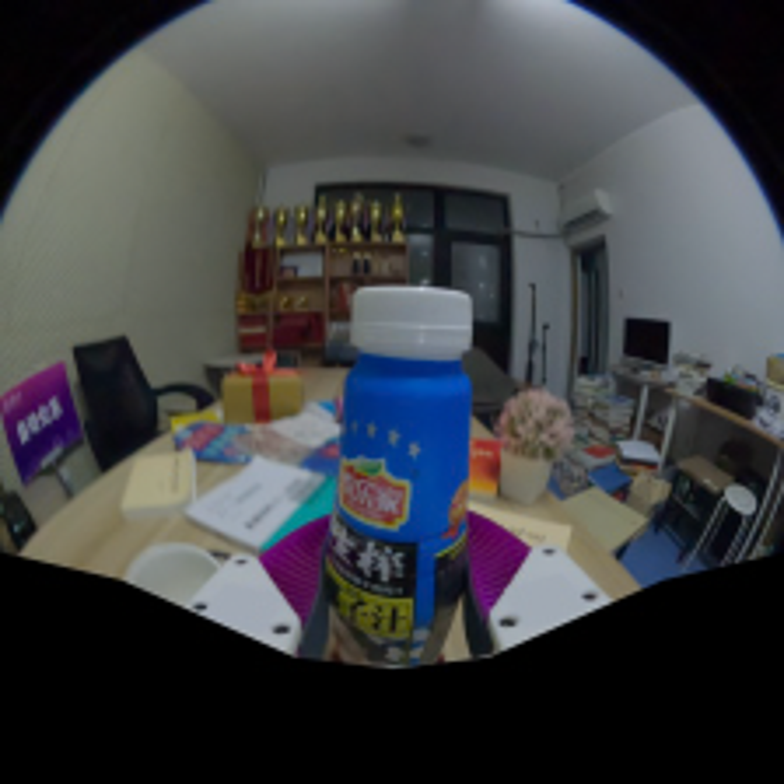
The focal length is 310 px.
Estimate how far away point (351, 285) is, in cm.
302.6
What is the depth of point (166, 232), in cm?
148.3
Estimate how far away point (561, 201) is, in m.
2.998
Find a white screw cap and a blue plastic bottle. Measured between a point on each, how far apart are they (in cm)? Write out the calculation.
White screw cap: pixel (411, 323), depth ≈ 7.7 cm
Blue plastic bottle: pixel (400, 474), depth ≈ 8.0 cm
Gap across the image ≈ 4.0 cm
Depth gap = 8.0 - 7.7 = 0.3 cm
Distance = sqrt(gap across the image^2 + depth gap^2) = sqrt(4.0^2 + 0.3^2) = 4.0 cm
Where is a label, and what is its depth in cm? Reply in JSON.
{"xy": [379, 561], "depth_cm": 8.2}
